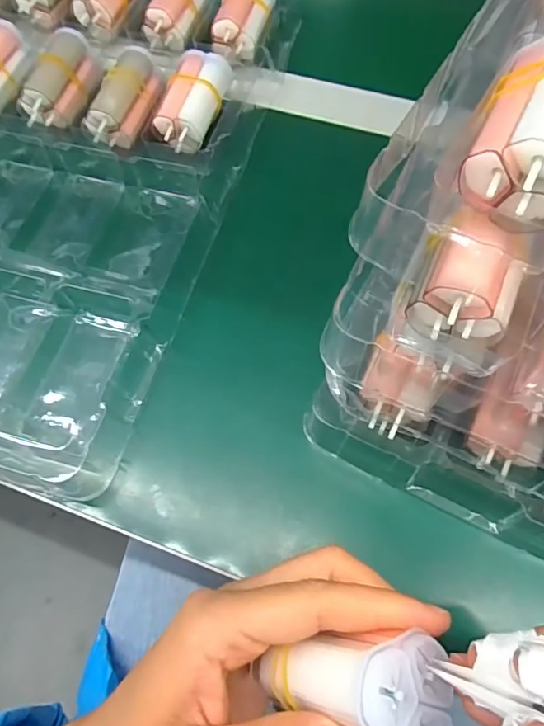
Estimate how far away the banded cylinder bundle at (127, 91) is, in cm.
33.0
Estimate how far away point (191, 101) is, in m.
0.32
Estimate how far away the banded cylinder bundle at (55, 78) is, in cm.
34.0
